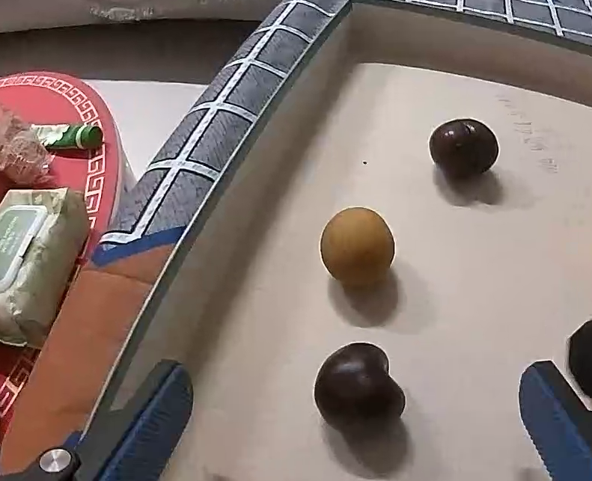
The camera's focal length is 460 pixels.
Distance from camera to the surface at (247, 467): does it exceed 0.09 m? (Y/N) Y
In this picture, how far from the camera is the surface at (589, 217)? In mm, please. 173
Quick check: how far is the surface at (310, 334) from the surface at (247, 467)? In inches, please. 2.0
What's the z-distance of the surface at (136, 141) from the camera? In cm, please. 110.5
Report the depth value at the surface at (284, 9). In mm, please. 291
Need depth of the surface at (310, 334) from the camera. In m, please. 0.156
